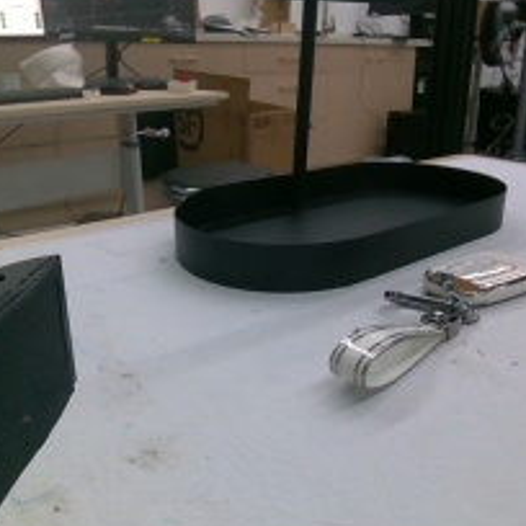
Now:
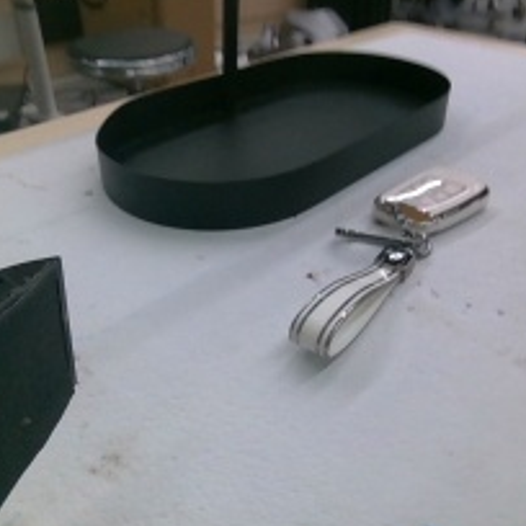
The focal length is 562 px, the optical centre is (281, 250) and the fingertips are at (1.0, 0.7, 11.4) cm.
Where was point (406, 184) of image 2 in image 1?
[456, 262]
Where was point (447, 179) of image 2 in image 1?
[497, 259]
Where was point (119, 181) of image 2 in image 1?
[190, 245]
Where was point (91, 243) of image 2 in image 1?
[158, 294]
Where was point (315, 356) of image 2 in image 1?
[354, 388]
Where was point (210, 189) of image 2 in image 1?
[269, 251]
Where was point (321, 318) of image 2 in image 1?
[358, 349]
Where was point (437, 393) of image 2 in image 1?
[474, 430]
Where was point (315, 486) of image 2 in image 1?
[342, 494]
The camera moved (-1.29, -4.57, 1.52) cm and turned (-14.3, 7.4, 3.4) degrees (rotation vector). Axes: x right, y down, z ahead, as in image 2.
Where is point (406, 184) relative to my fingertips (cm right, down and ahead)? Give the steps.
Match in image 1: (456, 262)
Lens distortion: small
Without the rotation = (456, 262) rotated by (14.3, -7.4, -3.4) degrees = (379, 113)
Disparity in y = 113 − 184 = -71 px
Pixels from centre = 113 − 250 = -137 px
Depth = (focal length × move down − pixels from centre × move ahead) ÷ disparity = (562 × (-4.57) − (-137) × 1.52) ÷ (-71) = (-2568.34 − (-208.24)) ÷ (-71) = -2360.1 ÷ (-71) = 33.2 cm
Right of the camera = (x − centre x) × depth ÷ focal length = (406 − 281) × 33.2 ÷ 562 = 7.4 cm
Down from the camera = (y − centre y) × depth ÷ focal length = (184 − 250) × 33.2 ÷ 562 = -3.9 cm
From the fingertips = (right, down, depth) − fingertips = (7.4, -3.9, 33.2) − (1.0, 0.7, 11.4) = (6.4, -4.6, 21.8) cm
If I closed now, would that point be between the fingertips? no
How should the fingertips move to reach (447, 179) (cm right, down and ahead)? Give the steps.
Match in image 1: (497, 259)
Lens distortion: small
Without the rotation = (497, 259) rotated by (14.3, -7.4, -3.4) degrees = (418, 108)
Disparity in y = 108 − 179 = -71 px
Pixels from centre = 108 − 250 = -142 px
Depth = (focal length × move down − pixels from centre × move ahead) ÷ disparity = (562 × (-4.57) − (-142) × 1.52) ÷ (-71) = (-2568.34 − (-215.84)) ÷ (-71) = -2352.5 ÷ (-71) = 33.1 cm
Right of the camera = (x − centre x) × depth ÷ focal length = (447 − 281) × 33.1 ÷ 562 = 9.8 cm
Down from the camera = (y − centre y) × depth ÷ focal length = (179 − 250) × 33.1 ÷ 562 = -4.2 cm
From the fingertips = (right, down, depth) − fingertips = (9.8, -4.2, 33.1) − (1.0, 0.7, 11.4) = (8.8, -4.9, 21.7) cm
If I closed now, would that point be between the fingertips? no
